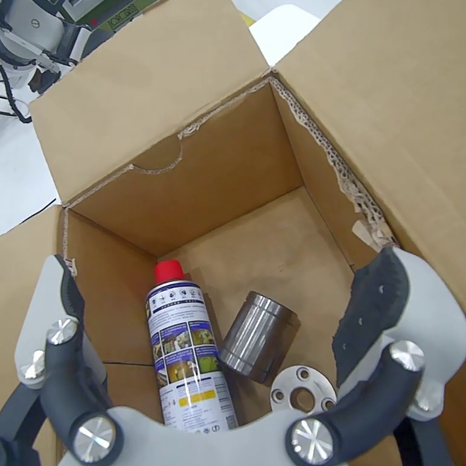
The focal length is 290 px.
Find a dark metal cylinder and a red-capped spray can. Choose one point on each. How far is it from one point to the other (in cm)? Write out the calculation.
Dark metal cylinder: pixel (257, 336), depth ≈ 25.8 cm
Red-capped spray can: pixel (191, 343), depth ≈ 26.7 cm
Offset across the image ≈ 6.1 cm
Depth offset = 26.7 - 25.8 = 0.9 cm
Straight-line distance = sqrt(offset across the image^2 + depth offset^2) = sqrt(6.1^2 + 0.9^2) = 6.2 cm
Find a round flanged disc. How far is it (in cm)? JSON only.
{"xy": [303, 392], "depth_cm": 25.3}
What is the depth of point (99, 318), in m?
0.26
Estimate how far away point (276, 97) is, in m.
0.23
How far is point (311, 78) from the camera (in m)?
0.19
